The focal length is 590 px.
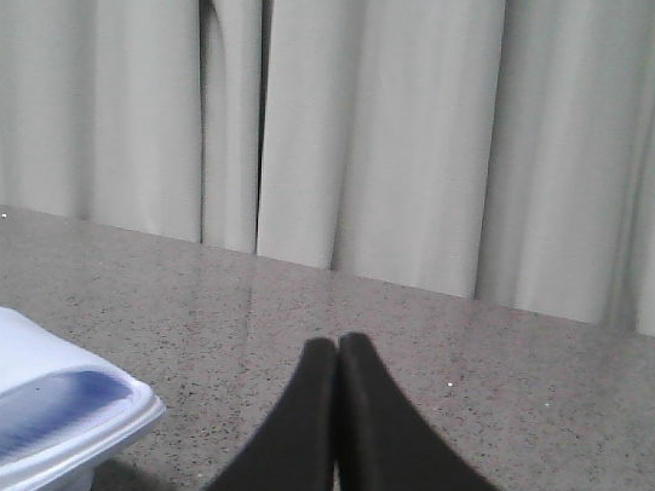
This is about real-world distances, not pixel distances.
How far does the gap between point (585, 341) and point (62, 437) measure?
0.500 m

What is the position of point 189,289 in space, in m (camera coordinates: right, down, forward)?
(-0.138, 0.044, 0.599)

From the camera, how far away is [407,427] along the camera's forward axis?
0.081 metres

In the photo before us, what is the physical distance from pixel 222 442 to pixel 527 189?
16.64 inches

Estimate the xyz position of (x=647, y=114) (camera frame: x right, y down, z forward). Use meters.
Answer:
(0.325, -0.134, 0.597)

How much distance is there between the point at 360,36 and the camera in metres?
0.657

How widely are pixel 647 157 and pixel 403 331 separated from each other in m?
0.314

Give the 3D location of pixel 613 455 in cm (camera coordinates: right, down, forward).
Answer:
(19.2, 14.1, 40.5)

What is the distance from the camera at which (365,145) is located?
688 millimetres

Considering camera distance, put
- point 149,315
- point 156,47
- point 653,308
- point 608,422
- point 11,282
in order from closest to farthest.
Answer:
point 608,422
point 149,315
point 11,282
point 653,308
point 156,47

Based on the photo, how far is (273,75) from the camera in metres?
0.664

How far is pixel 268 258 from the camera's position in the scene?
0.719 meters

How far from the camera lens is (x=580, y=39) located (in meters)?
0.575

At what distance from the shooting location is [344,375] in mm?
96

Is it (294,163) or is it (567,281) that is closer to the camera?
(567,281)

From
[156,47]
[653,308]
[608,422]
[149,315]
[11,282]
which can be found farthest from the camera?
[156,47]

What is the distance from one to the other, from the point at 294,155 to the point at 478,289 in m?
0.260

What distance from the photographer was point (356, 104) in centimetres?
67.7

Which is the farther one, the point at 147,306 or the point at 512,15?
the point at 512,15

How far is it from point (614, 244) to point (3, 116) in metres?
0.747

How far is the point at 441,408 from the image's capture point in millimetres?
438

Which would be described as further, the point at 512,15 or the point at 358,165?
the point at 358,165

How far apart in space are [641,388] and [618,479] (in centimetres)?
14.6
